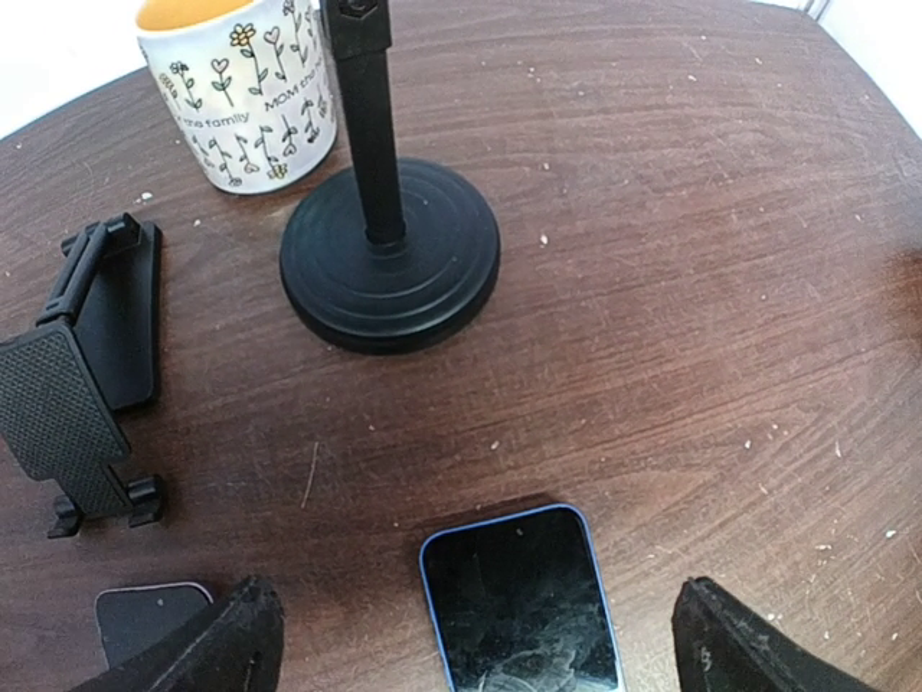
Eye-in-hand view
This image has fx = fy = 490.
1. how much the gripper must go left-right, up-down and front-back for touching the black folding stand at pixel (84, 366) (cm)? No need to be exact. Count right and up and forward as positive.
[-16, +2, +7]
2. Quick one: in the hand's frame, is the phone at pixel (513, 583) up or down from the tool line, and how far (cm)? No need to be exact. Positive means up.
-7
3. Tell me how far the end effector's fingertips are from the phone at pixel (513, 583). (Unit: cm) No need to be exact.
10
